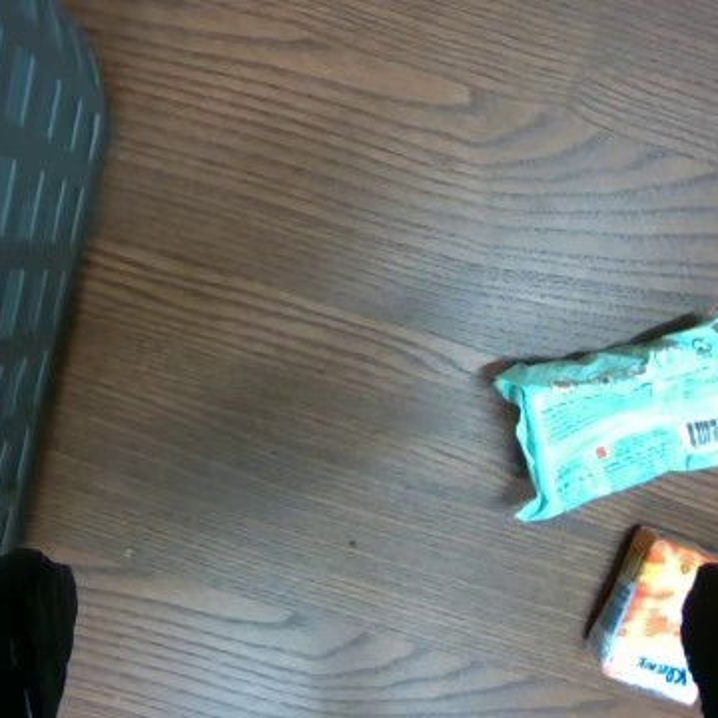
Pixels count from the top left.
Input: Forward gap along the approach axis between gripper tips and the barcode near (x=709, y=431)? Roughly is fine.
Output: The remaining forward travel before the fingers are even with the barcode near (x=709, y=431) is 20 cm.
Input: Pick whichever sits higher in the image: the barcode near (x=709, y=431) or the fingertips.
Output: In the image, the barcode near (x=709, y=431) appears higher than the fingertips.
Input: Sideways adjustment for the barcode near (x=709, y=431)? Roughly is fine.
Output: To be in line with the barcode near (x=709, y=431), the fingertips should slide 16 cm right.
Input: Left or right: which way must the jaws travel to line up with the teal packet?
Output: In the photo, the teal packet is found to the right of the gripper.
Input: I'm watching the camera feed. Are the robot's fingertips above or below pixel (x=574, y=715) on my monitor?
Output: In the shot, the robot's fingertips are above pixel (x=574, y=715).
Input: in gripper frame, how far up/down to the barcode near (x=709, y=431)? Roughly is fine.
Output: The up/down move of the end effector in its own frame that lines it up with the barcode near (x=709, y=431) is 10 cm down.
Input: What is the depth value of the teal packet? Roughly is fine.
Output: In this image, the depth of the teal packet is roughly 31 cm.
